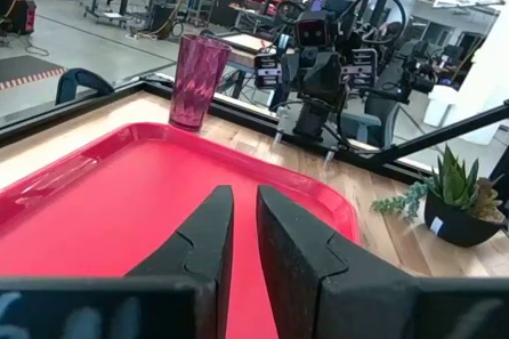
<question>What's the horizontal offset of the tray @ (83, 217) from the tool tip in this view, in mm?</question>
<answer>left 142 mm</answer>
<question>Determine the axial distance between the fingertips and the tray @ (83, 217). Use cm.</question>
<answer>roughly 22.3 cm</answer>
